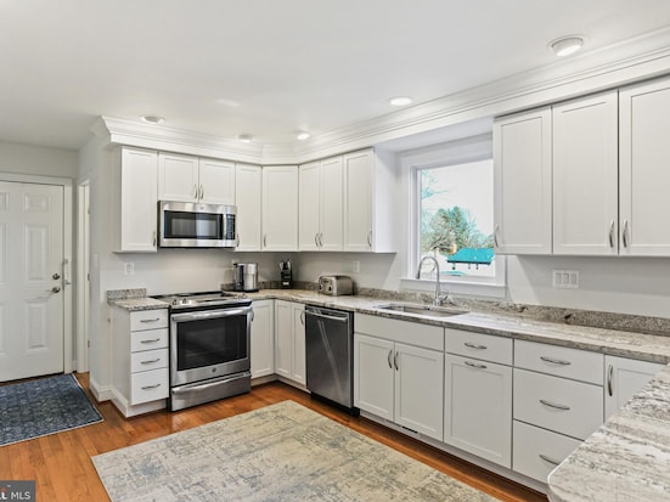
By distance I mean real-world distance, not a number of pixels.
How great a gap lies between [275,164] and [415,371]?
8.85ft

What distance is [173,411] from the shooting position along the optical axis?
3.61 m

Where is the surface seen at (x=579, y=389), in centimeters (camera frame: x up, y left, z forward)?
(-70, -124, 214)

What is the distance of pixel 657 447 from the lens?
37.1 inches

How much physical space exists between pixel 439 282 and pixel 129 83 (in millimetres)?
2692

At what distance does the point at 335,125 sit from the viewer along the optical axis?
3.84m

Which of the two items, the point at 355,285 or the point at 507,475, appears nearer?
the point at 507,475

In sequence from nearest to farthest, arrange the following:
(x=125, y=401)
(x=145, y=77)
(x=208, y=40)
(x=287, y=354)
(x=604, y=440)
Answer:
(x=604, y=440)
(x=208, y=40)
(x=145, y=77)
(x=125, y=401)
(x=287, y=354)

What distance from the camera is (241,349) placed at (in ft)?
13.2

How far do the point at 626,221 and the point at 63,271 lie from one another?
17.0 ft

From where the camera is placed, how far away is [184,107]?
10.9 feet

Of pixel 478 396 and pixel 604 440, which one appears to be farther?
pixel 478 396

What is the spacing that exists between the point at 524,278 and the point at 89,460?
315 centimetres

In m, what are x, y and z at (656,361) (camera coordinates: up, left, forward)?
(-0.50, -1.44, 1.90)

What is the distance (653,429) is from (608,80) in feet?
6.53

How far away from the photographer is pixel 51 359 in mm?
4681

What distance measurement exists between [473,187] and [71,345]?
4.57 meters

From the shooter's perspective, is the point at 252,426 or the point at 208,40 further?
the point at 252,426

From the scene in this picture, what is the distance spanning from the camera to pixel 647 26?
6.72ft

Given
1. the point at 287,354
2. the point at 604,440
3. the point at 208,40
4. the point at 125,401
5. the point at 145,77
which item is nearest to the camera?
the point at 604,440

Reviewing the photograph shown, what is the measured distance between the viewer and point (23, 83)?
2836 mm

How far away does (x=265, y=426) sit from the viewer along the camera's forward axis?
107 inches

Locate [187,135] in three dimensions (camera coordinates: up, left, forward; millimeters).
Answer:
(1085, 1379, 4005)
